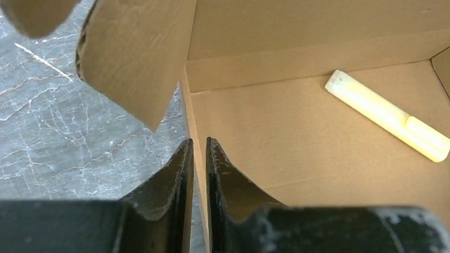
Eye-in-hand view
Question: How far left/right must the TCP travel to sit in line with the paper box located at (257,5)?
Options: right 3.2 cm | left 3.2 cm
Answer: right 3.2 cm

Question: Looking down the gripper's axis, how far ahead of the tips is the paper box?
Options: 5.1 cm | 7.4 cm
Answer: 7.4 cm

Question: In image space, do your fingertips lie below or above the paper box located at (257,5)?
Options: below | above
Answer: below

